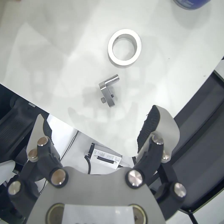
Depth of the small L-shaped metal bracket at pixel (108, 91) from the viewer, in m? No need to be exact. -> 0.16
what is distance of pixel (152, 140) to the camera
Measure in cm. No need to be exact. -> 8
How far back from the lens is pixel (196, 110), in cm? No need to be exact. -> 73
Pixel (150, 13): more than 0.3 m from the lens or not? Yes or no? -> no
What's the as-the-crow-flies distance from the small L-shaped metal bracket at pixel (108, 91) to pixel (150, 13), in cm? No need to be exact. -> 13
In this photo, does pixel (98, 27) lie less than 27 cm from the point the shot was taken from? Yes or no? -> yes
